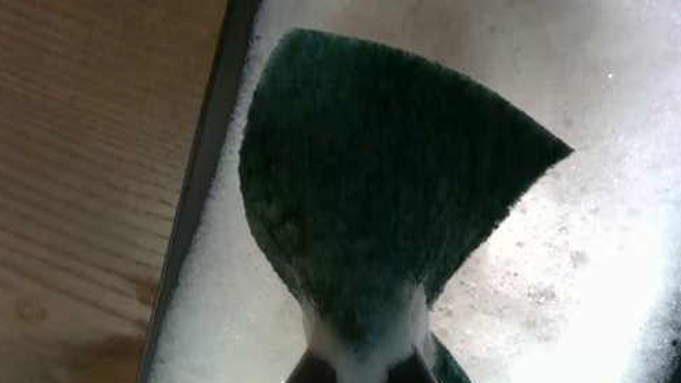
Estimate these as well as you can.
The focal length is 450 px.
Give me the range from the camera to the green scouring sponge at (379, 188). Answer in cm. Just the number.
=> 8.2
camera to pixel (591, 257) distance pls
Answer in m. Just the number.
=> 0.160
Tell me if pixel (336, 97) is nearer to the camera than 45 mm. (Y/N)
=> N
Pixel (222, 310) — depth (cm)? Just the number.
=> 16.7
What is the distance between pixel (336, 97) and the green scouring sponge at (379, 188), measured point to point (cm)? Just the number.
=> 1.9
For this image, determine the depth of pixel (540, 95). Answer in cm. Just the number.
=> 15.0
